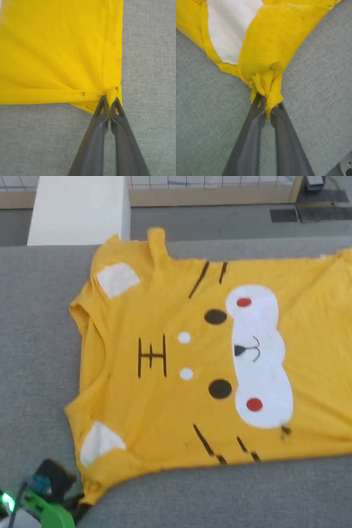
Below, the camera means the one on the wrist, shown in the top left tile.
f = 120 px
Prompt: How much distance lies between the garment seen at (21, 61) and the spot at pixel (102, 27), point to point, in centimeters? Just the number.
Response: 8.9

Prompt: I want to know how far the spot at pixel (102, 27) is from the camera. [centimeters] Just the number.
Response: 12.7

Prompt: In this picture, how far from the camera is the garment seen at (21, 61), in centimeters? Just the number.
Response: 12.7

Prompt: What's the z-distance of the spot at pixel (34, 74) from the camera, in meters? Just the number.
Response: 0.122

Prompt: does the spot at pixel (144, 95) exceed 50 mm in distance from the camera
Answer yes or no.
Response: Yes

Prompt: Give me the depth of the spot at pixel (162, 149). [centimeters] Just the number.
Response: 9.6

